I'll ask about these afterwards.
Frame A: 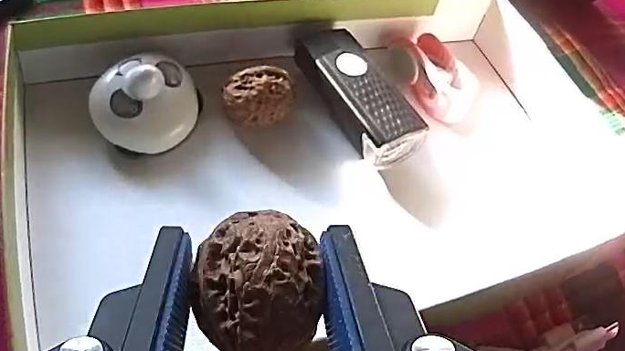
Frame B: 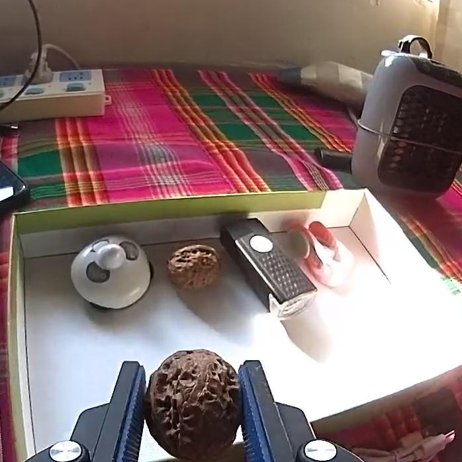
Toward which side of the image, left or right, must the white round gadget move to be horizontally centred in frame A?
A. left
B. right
B
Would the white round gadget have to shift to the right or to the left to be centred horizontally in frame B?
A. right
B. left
A
